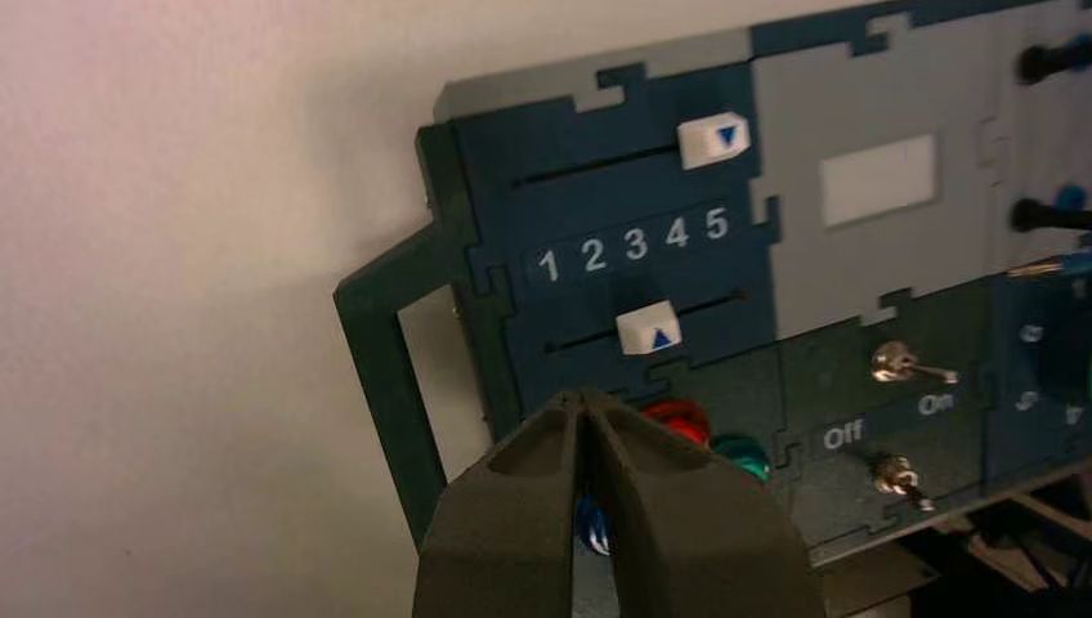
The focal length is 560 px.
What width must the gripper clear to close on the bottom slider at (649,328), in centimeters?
1.9 centimeters

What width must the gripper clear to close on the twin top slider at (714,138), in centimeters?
2.0 centimeters

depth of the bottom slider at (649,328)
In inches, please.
6.9 inches

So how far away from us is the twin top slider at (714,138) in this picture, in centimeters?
16.5 centimeters

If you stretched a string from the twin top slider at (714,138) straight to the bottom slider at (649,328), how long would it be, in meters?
0.060 meters

